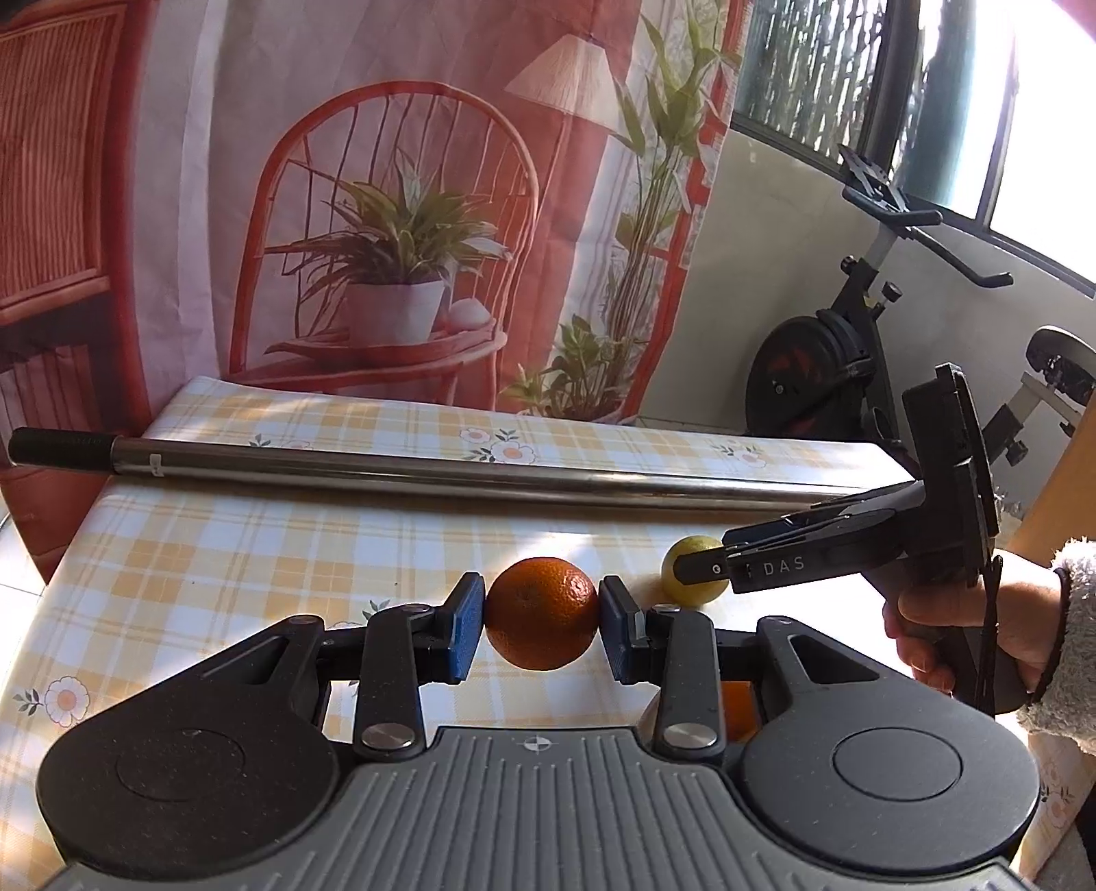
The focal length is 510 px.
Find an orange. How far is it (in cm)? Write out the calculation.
Position in the image: (542, 604)
Edges: (541, 556), (541, 669)
Span in the image = 669 − 556 = 113 px
Real span ≈ 3.2 cm
Distance from the camera = focal length × real span / span in the image = 510 × 3.2 / 113 = 14.4 cm
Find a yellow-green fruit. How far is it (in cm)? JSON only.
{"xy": [679, 549], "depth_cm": 31.9}
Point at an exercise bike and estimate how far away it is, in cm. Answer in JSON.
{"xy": [820, 382], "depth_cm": 120.9}
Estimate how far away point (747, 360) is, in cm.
157.4
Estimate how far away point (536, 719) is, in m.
0.235
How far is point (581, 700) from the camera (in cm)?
24.9
